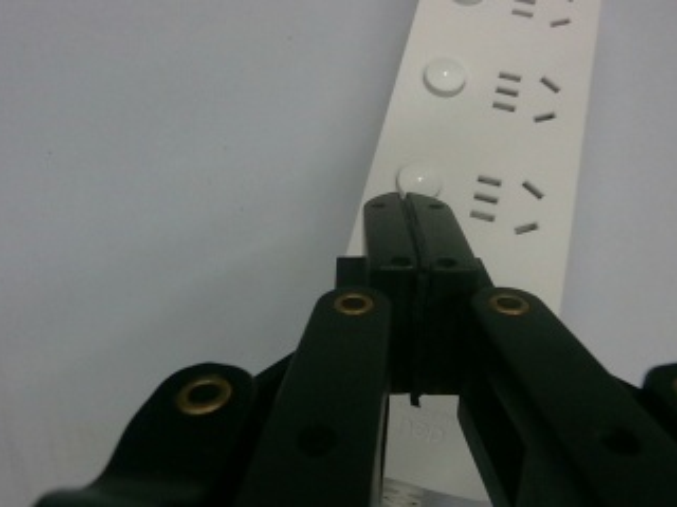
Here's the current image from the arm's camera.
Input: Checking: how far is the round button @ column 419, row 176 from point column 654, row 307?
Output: about 0.102 metres
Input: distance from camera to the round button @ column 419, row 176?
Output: about 0.151 metres
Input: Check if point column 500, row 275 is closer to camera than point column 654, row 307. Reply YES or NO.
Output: YES
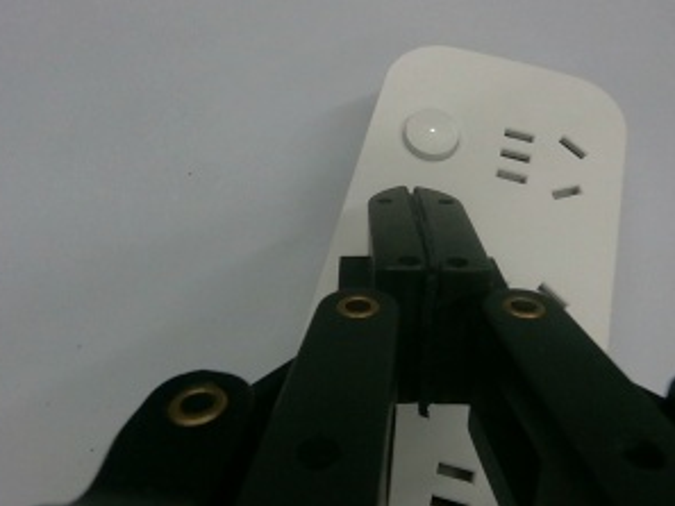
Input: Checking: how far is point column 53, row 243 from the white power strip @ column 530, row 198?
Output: about 0.140 metres
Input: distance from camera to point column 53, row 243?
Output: about 0.156 metres
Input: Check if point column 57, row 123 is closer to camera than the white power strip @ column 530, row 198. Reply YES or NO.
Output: NO
